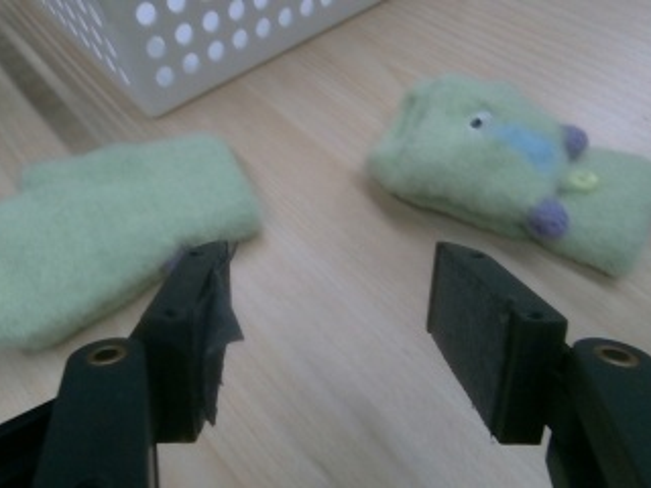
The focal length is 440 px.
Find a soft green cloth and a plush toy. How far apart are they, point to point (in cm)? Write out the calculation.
Soft green cloth: at (62, 249), depth ≈ 15.7 cm
Plush toy: at (475, 157), depth ≈ 16.8 cm
Gap across the image ≈ 15.6 cm
Depth gap = 16.8 - 15.7 = 1.1 cm
Distance = sqrt(gap across the image^2 + depth gap^2) = sqrt(15.6^2 + 1.1^2) = 15.6 cm
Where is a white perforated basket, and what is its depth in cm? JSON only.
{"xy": [169, 45], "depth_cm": 20.2}
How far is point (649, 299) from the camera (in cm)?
16.2
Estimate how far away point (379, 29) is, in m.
0.27
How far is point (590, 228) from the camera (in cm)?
16.1
